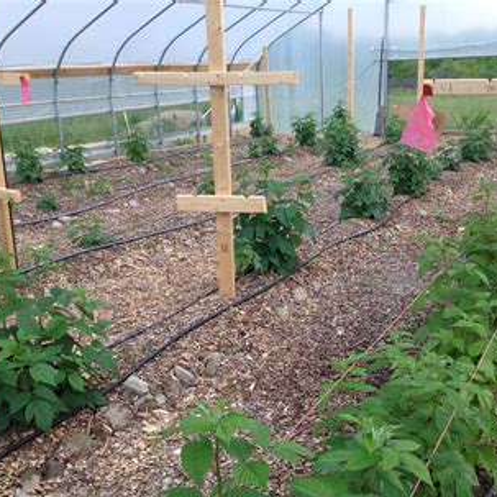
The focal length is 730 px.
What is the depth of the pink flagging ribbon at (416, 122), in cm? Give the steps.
Edge pixels: (421, 97), (421, 151)
True span ≈ 31.5 cm
Span in pixels = 151 - 97 = 54 px
Distance = focal length × true span / span in pixels = 730 × 31.5 / 54 = 425.8 cm
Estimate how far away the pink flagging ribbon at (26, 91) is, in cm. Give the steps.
Edge pixels: (25, 75), (26, 104)
True span ≈ 22.2 cm
Span in pixels = √((26 - 25)² + (104 - 75)²) = 29 px
Distance = focal length × true span / span in pixels = 730 × 22.2 / 29 = 558.8 cm
